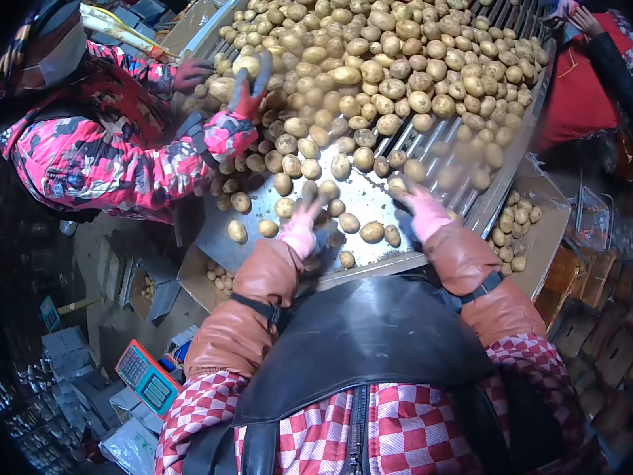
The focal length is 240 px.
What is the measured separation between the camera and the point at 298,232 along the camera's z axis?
46.2 centimetres

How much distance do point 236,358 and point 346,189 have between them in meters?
0.434

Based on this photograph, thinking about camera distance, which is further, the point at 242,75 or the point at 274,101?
the point at 274,101

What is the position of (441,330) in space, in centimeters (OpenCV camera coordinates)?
(13.0, 9.8, 21.7)

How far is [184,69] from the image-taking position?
0.553 metres

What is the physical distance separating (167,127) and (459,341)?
79.0 centimetres

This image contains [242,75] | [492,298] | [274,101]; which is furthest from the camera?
[274,101]

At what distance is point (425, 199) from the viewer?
16.79 inches

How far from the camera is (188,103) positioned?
1.931 ft

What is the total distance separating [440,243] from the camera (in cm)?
36.4

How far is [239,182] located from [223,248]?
194 mm

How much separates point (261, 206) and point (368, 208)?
27.4 centimetres

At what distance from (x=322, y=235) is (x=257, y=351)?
0.247 m

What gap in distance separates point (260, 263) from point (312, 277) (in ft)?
0.732

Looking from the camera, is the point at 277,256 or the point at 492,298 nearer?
the point at 492,298

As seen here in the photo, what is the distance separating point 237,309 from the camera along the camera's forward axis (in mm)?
355

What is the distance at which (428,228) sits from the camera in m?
0.388

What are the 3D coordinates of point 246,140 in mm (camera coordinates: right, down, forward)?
(-136, -186, 427)

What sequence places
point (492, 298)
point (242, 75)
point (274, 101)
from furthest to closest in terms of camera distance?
point (274, 101) > point (242, 75) > point (492, 298)

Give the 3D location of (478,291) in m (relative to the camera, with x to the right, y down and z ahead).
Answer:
(0.257, 0.087, 0.318)

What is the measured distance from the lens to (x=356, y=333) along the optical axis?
0.737ft

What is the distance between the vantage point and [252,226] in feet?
2.086
